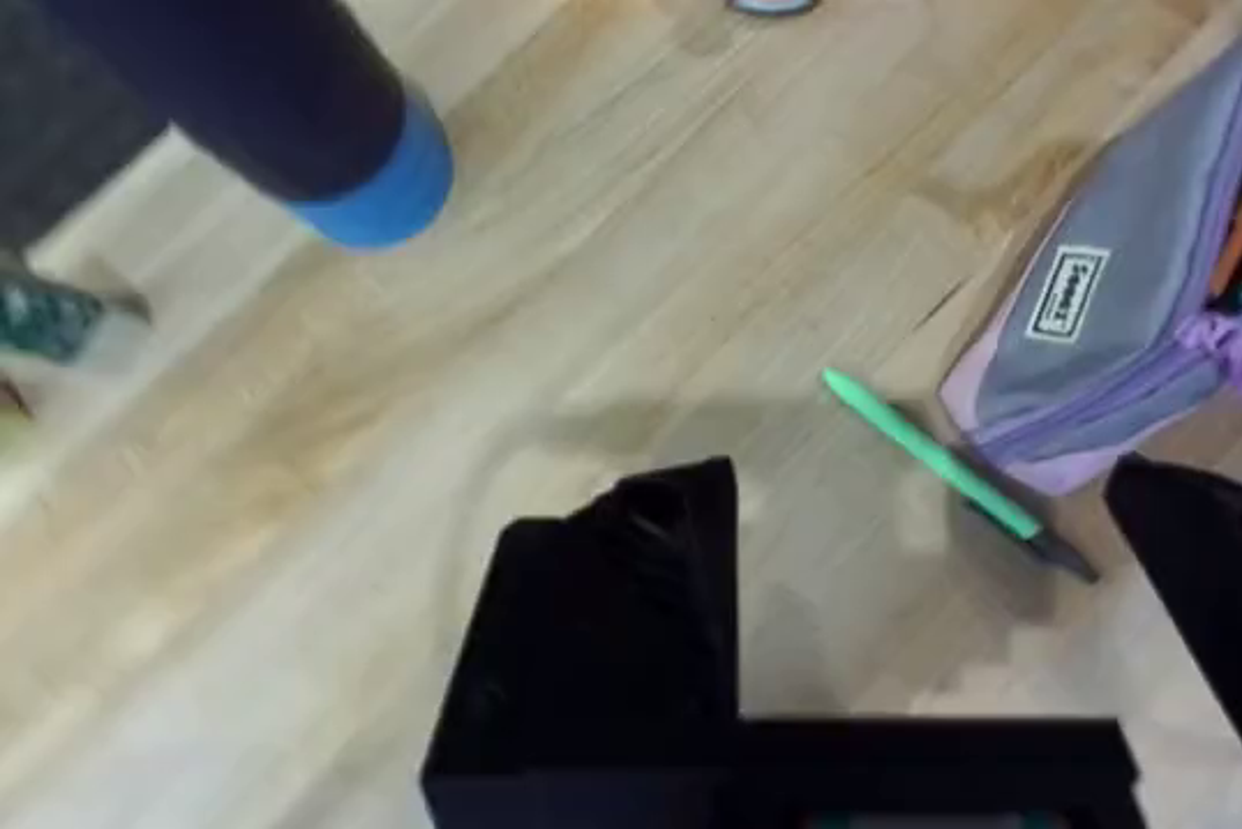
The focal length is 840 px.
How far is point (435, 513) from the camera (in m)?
0.367
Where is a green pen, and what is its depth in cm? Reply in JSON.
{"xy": [880, 414], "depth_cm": 36.5}
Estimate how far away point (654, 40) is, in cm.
39.8
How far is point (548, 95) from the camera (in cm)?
39.4
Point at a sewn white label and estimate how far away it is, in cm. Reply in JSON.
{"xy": [1079, 262], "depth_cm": 32.5}
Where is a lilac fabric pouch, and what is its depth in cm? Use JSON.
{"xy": [1104, 352], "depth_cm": 30.1}
